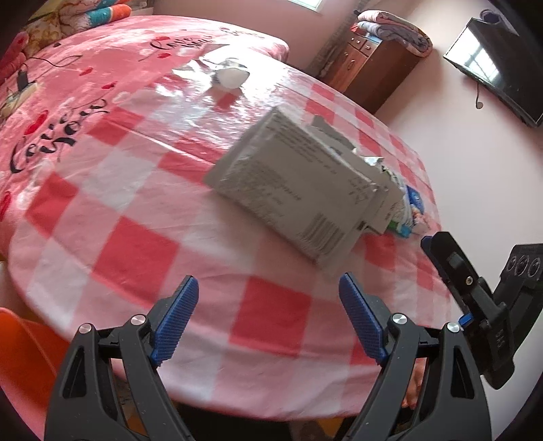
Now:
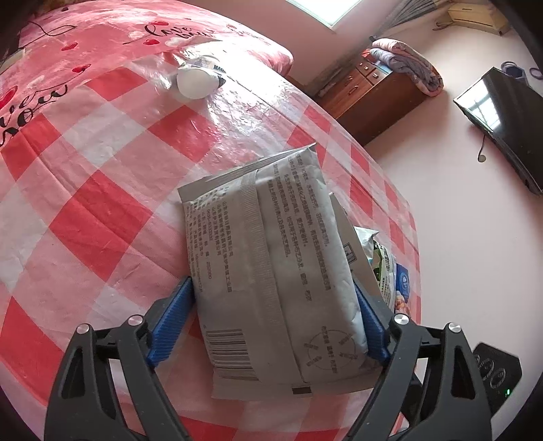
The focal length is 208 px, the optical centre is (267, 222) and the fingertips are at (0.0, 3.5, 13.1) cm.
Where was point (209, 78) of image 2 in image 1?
[242, 73]
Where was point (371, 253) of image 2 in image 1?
[379, 172]
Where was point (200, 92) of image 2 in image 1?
[238, 83]
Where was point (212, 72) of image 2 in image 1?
[242, 69]
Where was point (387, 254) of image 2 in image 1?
[395, 175]
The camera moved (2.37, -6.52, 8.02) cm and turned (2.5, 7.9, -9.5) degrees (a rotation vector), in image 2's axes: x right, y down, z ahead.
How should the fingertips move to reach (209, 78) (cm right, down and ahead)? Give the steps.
In image 1: (242, 73)
Lens distortion: too large to triangulate
Depth by eye ~ 16.9 cm
Right of the camera ~ -6.0 cm
Down from the camera ~ -14.7 cm
From the fingertips = (right, down, depth) - fingertips = (-6.0, -14.7, 16.9) - (0.0, 3.5, 13.1) = (-6.0, -18.2, 3.8) cm
If I closed now, would that point be between the fingertips? no
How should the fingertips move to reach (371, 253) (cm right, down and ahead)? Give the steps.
In image 1: (379, 172)
Lens distortion: too large to triangulate
Depth by eye ~ 17.8 cm
Right of the camera ~ 9.8 cm
Down from the camera ~ 3.0 cm
From the fingertips = (right, down, depth) - fingertips = (9.8, 3.0, 17.8) - (0.0, 3.5, 13.1) = (9.8, -0.5, 4.7) cm
If I closed now, would that point be between the fingertips? no
